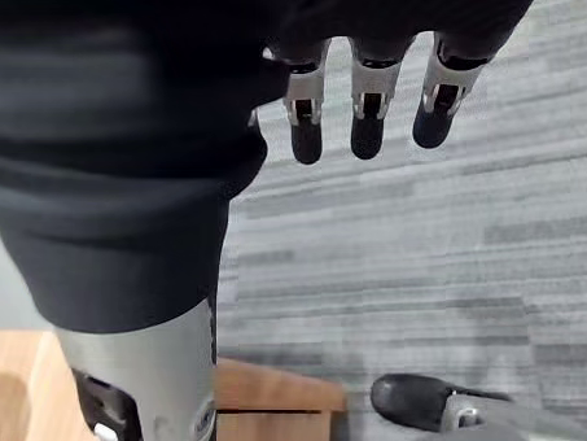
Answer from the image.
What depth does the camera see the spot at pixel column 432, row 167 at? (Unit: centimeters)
The spot at pixel column 432, row 167 is at a depth of 70.5 cm.
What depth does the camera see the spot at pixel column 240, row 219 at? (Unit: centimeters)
The spot at pixel column 240, row 219 is at a depth of 80.4 cm.
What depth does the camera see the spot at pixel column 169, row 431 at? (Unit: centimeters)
The spot at pixel column 169, row 431 is at a depth of 7.7 cm.
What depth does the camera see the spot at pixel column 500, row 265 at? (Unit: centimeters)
The spot at pixel column 500, row 265 is at a depth of 60.0 cm.
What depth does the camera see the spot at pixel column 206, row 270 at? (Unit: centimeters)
The spot at pixel column 206, row 270 is at a depth of 6.6 cm.
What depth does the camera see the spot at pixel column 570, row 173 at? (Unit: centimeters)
The spot at pixel column 570, row 173 is at a depth of 62.0 cm.
